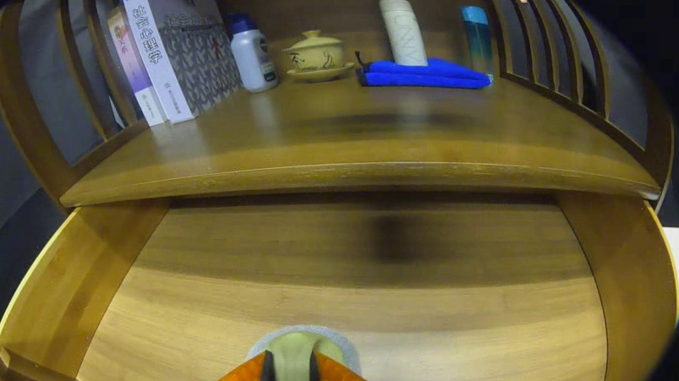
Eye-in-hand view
If I drew a straight line from the drawer at (349, 296) to pixel (100, 250), how long would it be? ~240 millimetres
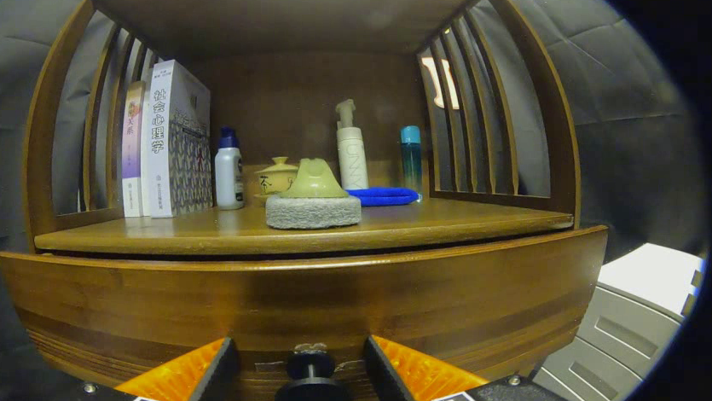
If I drew a straight line from the gray scrub sponge at (314, 206) to the blue cloth at (384, 196), how long would it be? ~195 millimetres
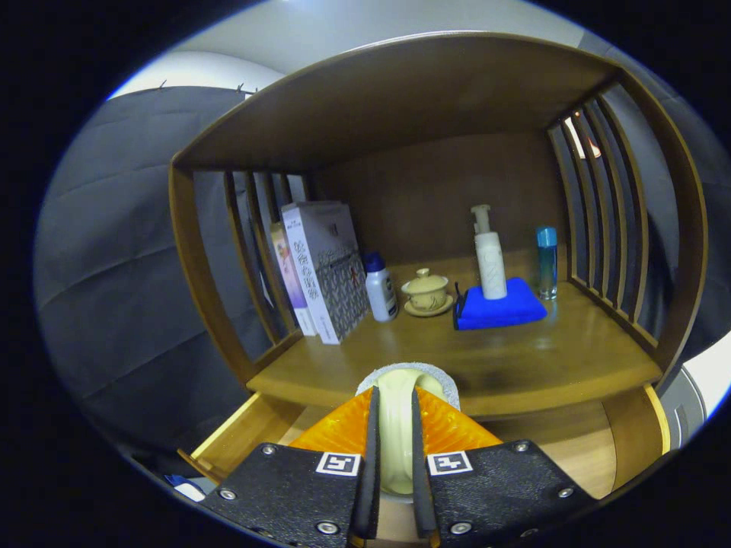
If I drew a straight line from pixel (454, 280) to the folded blue cloth at (500, 306), how long would it be? ~154 millimetres
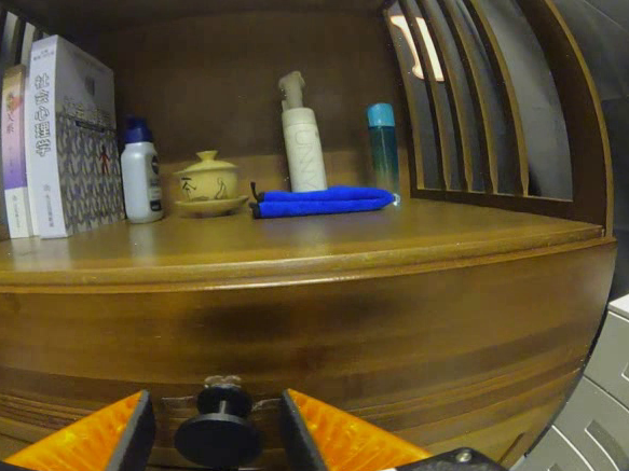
If I drew a straight line from the drawer knob at (218, 428) to pixel (44, 184), how long would it be? ~296 millimetres
